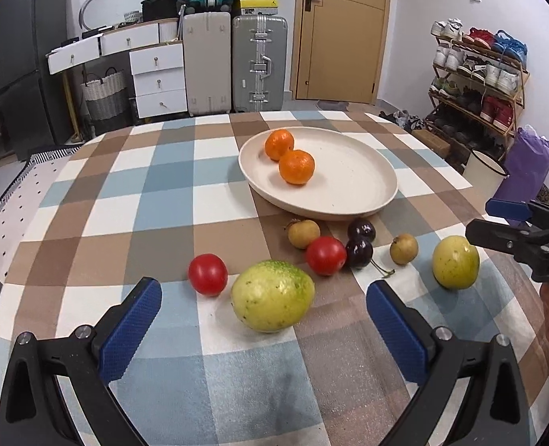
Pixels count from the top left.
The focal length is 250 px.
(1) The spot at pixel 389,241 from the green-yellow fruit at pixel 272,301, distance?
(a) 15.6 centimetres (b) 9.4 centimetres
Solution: a
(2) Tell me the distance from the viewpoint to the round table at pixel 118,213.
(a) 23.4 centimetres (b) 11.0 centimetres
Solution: a
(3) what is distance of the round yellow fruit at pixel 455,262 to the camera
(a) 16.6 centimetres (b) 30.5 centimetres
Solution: a
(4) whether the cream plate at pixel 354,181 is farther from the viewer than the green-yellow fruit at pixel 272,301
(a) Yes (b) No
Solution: a
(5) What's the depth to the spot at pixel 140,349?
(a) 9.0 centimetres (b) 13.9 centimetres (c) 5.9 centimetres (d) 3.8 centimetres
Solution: b
